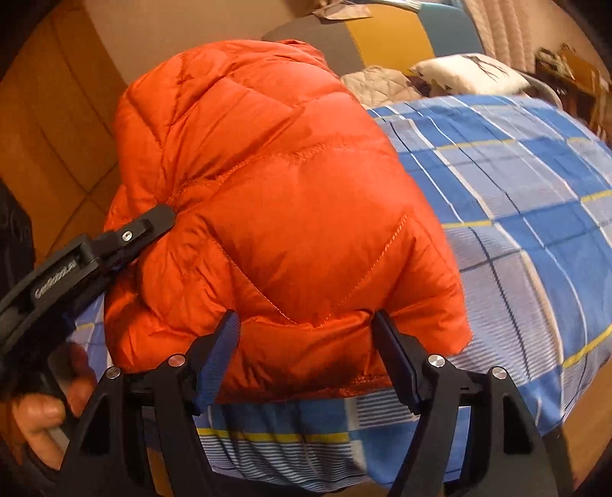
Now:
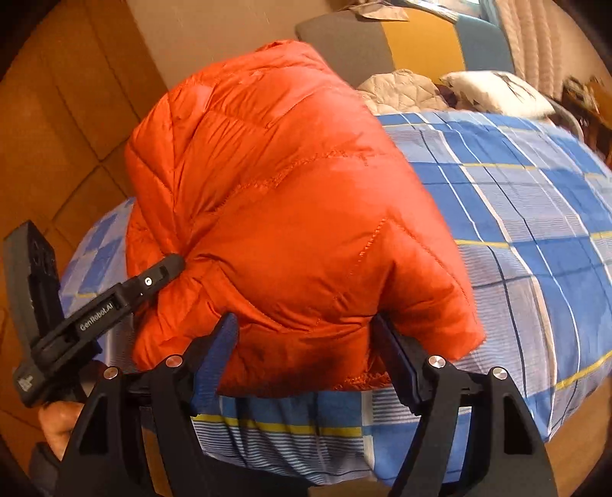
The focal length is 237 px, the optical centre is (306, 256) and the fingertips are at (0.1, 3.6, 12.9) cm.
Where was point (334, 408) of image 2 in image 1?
[317, 415]
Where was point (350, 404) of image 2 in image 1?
[333, 410]
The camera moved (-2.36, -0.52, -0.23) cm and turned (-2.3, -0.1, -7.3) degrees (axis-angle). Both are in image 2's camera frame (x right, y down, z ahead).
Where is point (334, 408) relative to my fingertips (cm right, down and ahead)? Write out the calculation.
Match in image 1: (317, 415)
Lens distortion: too large to triangulate
Depth by eye ≈ 13.5 cm
Right of the camera ≈ 1.9 cm
Down from the camera ≈ 10.3 cm
Offset = (right, down, depth) - fingertips = (1.9, 10.3, 13.5) - (0.1, 3.6, 12.9) = (1.8, 6.7, 0.6) cm
If I closed now, would that point be between the fingertips? no
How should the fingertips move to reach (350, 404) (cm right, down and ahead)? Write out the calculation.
Match in image 1: (333, 410)
Lens distortion: too large to triangulate
Depth by eye ≈ 13.4 cm
Right of the camera ≈ 3.0 cm
Down from the camera ≈ 9.9 cm
Offset = (right, down, depth) - fingertips = (3.0, 9.9, 13.4) - (0.1, 3.6, 12.9) = (2.9, 6.3, 0.5) cm
If I closed now, would that point be between the fingertips? no
